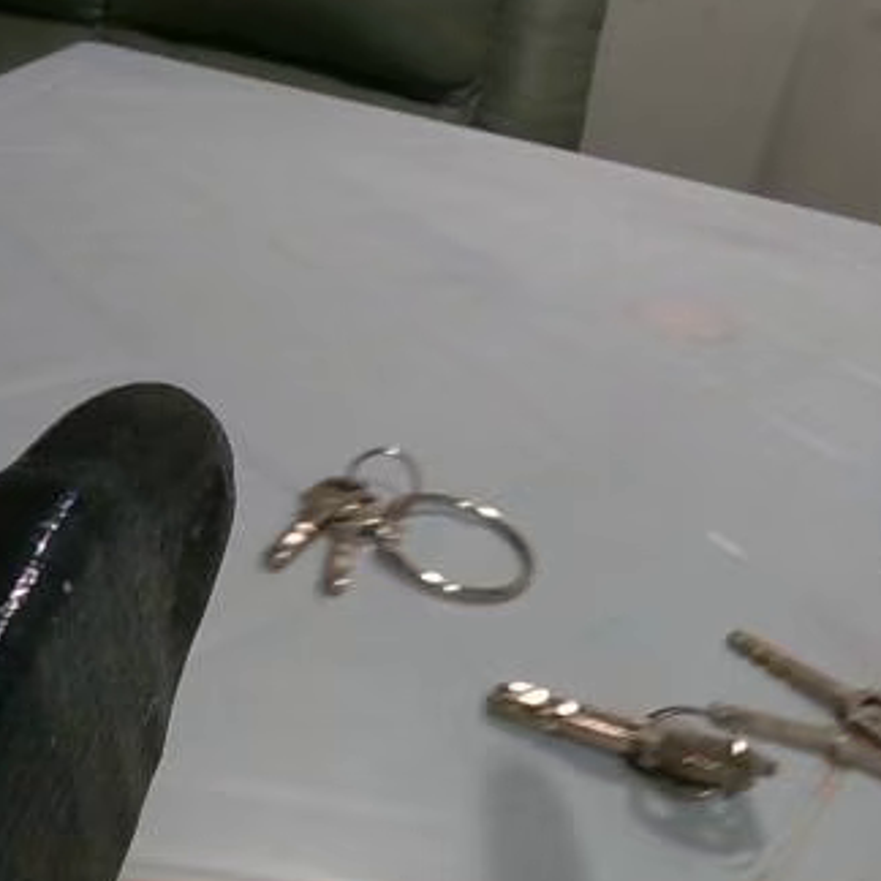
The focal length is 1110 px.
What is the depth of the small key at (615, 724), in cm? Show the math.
True size: about 5.2 cm
Opposite edges: (519, 682), (751, 784)
Apparent size = sqrt((751 - 519)^2 + (784 - 682)^2) = 253 px
Depth = focal length * true size / apparent size = 1110 * 5.2 / 253 = 22.8 cm
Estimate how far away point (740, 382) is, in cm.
47.8
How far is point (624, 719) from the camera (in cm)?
23.6
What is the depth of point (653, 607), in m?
0.285
